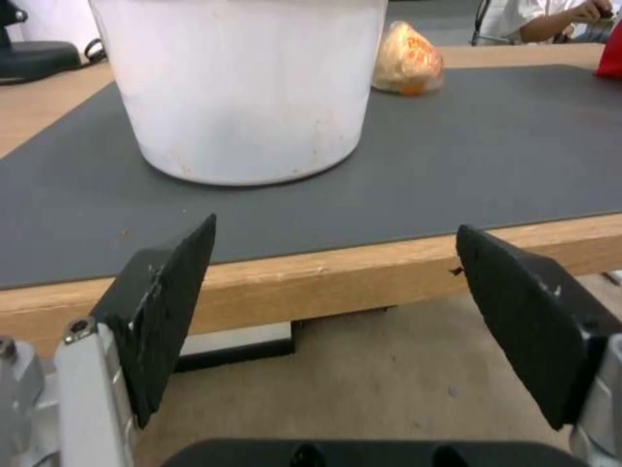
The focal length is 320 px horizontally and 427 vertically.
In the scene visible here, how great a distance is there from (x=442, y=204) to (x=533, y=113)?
248mm

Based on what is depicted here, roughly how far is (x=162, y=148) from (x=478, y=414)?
112.4cm

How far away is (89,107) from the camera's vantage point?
1.180 ft

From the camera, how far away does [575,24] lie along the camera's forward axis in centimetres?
154.9

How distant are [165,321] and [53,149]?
0.26 m

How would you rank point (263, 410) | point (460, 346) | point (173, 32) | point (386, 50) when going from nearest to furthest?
1. point (173, 32)
2. point (386, 50)
3. point (263, 410)
4. point (460, 346)

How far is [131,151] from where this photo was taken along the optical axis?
0.27 m

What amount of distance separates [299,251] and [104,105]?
324 millimetres

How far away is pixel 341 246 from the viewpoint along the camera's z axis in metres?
0.18

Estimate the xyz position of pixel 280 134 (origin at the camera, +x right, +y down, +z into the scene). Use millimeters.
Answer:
(-19, -47, 200)

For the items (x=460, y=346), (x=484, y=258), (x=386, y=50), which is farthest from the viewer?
(x=460, y=346)

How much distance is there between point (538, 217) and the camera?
0.20m

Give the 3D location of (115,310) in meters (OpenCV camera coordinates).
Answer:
(-0.049, 0.014, 0.079)

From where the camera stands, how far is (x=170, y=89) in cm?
18.7

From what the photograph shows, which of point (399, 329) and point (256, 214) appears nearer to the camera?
point (256, 214)

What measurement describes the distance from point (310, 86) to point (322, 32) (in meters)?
0.02

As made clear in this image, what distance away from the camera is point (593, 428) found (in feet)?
0.24

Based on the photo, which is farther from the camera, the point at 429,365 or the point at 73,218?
the point at 429,365

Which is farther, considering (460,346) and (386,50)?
(460,346)

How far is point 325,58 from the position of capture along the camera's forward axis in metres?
0.19

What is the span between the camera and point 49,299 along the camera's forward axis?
154mm

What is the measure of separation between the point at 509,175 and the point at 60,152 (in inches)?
14.53

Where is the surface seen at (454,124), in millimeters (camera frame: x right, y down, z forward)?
(151, -86, 330)
